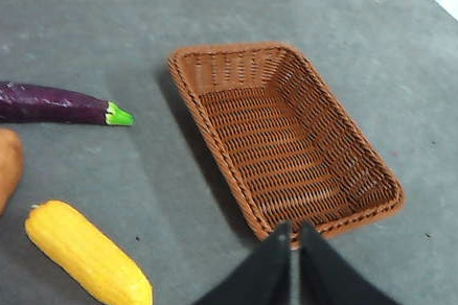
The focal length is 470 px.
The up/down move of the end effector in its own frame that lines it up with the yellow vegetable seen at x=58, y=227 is 135 millimeters down.
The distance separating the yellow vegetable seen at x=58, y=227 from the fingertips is 334 millimeters.
